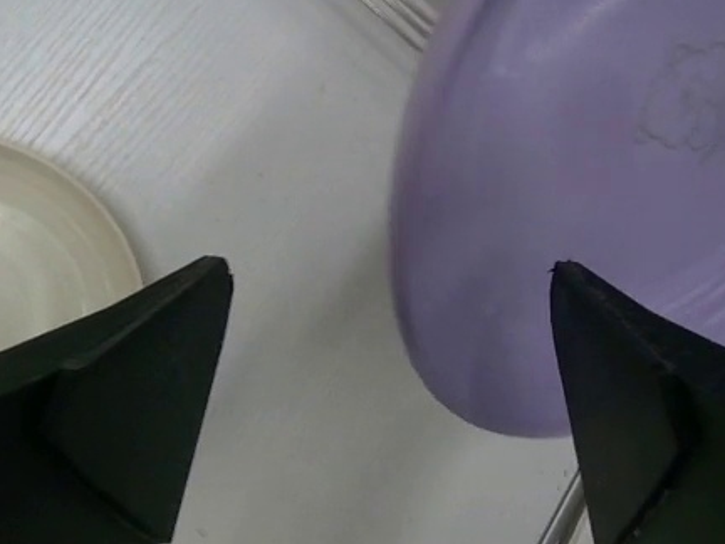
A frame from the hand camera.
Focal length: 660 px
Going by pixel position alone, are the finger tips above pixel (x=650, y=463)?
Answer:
yes
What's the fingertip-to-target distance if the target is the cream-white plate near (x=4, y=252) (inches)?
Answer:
10.8
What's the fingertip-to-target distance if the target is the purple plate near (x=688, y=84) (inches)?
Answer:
3.6
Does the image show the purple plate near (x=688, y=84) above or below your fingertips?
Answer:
above
